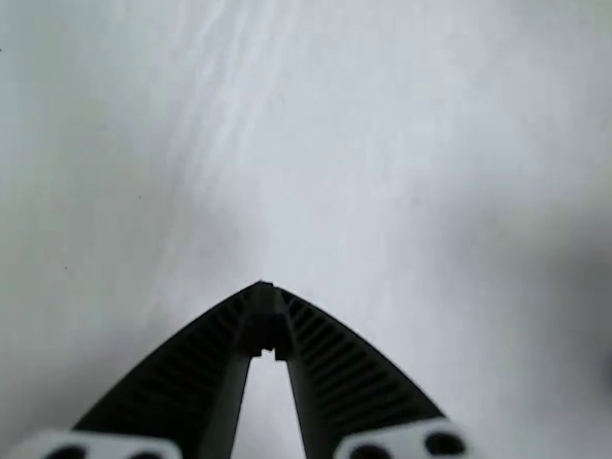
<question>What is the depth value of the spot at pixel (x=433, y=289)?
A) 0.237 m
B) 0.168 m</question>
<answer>B</answer>
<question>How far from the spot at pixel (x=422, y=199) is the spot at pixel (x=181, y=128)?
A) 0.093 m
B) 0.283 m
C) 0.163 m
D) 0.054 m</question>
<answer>A</answer>
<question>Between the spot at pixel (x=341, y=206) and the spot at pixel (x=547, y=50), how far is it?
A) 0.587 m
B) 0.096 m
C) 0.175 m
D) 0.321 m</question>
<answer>B</answer>
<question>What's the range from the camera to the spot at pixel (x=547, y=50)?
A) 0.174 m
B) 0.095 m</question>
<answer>A</answer>
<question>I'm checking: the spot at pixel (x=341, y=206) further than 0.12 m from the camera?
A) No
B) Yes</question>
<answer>B</answer>
